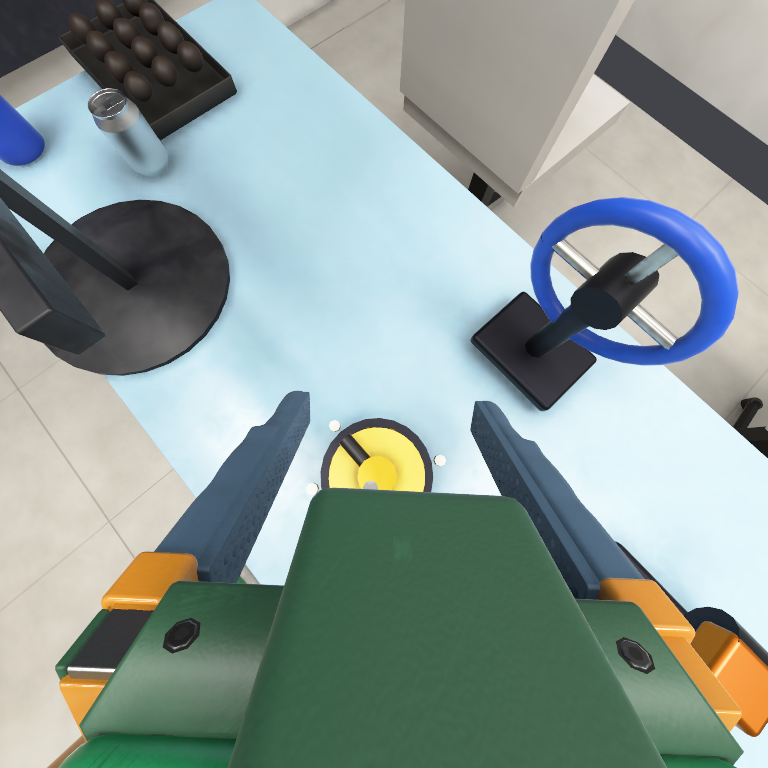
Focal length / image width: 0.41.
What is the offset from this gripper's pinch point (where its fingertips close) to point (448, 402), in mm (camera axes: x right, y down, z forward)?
(79, 10, 264)

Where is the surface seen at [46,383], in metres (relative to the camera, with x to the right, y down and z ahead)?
(-1.218, -0.002, 1.209)

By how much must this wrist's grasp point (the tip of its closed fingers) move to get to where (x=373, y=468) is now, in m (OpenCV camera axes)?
(-0.013, 0.063, 0.137)

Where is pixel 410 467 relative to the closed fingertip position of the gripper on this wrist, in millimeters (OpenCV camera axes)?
(21, 65, 147)

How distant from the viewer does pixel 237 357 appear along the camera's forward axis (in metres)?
0.439

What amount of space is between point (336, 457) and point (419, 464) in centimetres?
7.9

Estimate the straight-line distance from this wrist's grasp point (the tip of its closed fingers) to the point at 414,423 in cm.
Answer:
26.2

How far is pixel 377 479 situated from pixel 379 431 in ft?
0.147

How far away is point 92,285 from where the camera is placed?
43.8cm

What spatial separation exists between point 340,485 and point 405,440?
0.241 feet

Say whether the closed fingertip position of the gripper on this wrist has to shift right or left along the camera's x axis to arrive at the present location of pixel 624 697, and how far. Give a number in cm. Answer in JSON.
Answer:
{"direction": "right", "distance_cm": 1.6}

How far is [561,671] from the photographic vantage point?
28 millimetres

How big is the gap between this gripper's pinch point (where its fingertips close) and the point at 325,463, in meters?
0.212

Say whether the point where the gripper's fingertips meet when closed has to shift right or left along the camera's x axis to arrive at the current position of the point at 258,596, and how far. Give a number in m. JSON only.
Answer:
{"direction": "left", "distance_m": 0.024}

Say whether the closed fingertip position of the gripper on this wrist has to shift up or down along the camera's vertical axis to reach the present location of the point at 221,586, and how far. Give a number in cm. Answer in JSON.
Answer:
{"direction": "down", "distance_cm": 2.1}

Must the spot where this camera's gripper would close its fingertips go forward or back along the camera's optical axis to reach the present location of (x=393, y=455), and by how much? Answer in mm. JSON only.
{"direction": "forward", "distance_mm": 149}

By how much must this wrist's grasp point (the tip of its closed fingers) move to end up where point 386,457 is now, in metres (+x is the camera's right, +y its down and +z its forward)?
(-0.001, 0.056, 0.149)

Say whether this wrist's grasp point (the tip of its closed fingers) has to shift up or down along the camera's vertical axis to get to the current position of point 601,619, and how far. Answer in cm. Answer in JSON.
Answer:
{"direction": "down", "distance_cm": 2.5}

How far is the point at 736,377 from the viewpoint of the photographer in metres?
1.274

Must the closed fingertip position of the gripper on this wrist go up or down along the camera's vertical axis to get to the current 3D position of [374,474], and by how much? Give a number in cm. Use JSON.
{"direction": "down", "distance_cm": 6.9}
